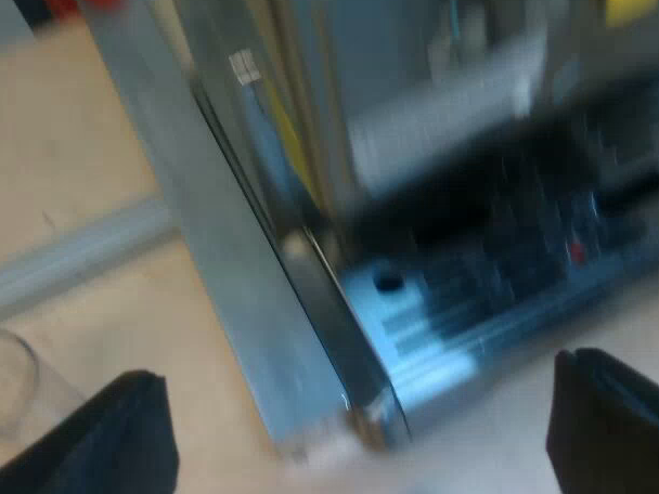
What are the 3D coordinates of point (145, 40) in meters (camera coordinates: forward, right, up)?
(0.535, -0.147, 0.165)

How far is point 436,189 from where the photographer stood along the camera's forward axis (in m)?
0.433

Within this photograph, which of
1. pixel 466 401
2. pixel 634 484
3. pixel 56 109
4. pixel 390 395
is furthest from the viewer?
pixel 56 109

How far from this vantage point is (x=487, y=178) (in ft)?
1.423

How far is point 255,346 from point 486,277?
14.7 cm

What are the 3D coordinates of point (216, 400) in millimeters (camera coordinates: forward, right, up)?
(441, -76, -103)

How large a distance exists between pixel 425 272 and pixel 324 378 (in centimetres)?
9.0

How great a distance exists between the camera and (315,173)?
8.47 inches

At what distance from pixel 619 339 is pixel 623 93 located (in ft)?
0.551

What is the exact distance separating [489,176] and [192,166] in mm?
206

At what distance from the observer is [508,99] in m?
0.227

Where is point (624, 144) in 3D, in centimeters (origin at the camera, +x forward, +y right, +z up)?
(43.5, 19.4, 6.7)

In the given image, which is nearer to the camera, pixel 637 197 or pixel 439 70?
pixel 439 70

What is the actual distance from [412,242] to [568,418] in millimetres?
311

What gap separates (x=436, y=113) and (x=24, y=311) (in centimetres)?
38.6

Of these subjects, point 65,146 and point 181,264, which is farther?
point 65,146

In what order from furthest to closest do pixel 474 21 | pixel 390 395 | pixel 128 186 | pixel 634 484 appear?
1. pixel 128 186
2. pixel 390 395
3. pixel 474 21
4. pixel 634 484

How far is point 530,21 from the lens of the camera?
0.207 m

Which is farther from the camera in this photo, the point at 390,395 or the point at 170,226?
the point at 170,226

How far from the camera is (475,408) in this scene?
0.419 meters

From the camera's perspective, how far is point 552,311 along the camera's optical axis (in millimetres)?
388

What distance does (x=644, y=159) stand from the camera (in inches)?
16.84

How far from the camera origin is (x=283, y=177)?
39.4 centimetres
